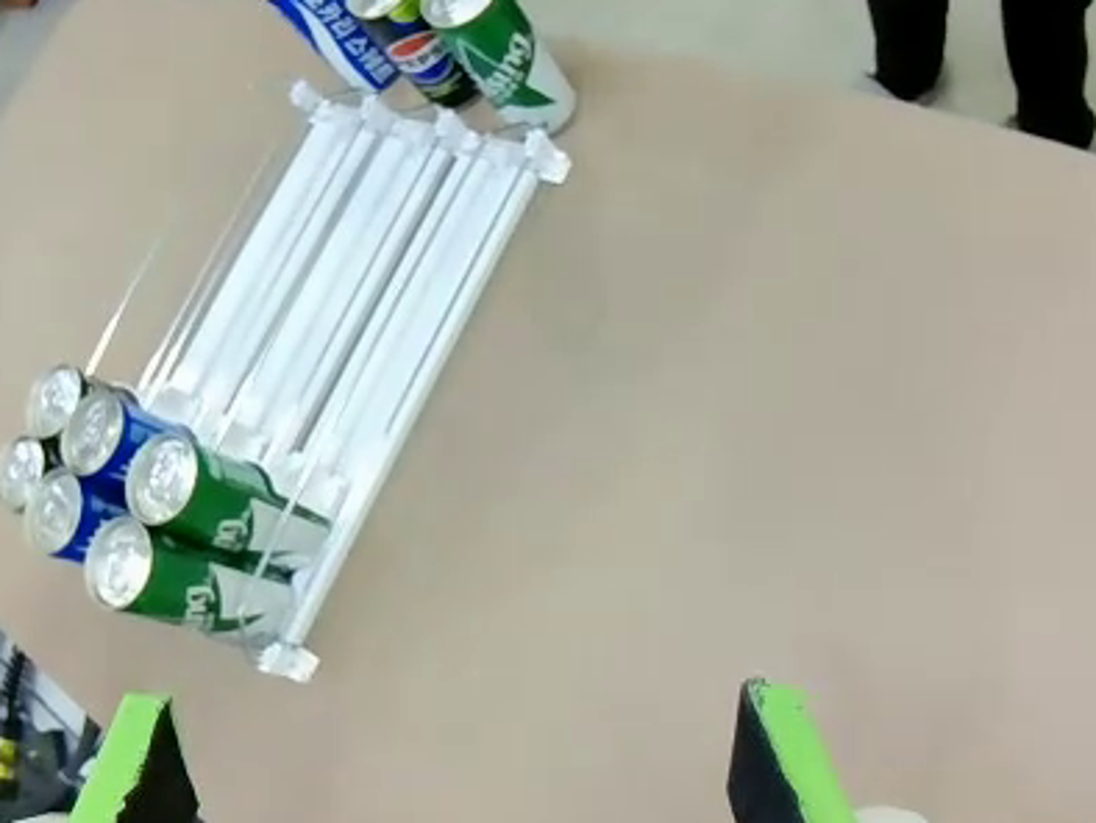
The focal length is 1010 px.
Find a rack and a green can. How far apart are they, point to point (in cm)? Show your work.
Rack: pixel (299, 360), depth ≈ 69.6 cm
Green can: pixel (471, 6), depth ≈ 56.7 cm
Offset in the image plane ≈ 23.7 cm
Depth offset = 69.6 - 56.7 = 12.9 cm
Distance = √(offset in the image plane² + depth offset²) = √(23.7² + 12.9²) = 27.0 cm
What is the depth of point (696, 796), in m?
0.491
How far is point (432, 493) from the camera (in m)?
0.620
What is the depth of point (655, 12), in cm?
179.1
